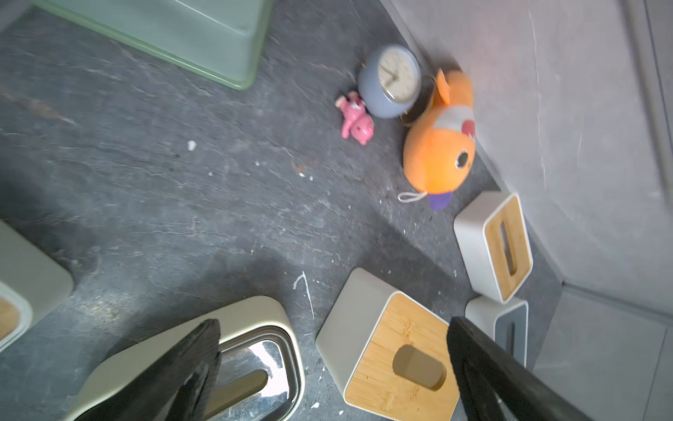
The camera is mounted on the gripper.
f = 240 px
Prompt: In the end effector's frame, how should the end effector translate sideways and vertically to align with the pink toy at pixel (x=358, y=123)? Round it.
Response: 3 cm to the right / 3 cm up

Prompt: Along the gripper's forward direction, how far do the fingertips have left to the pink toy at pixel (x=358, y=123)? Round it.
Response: around 27 cm

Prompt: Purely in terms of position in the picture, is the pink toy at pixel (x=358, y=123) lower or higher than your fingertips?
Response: higher

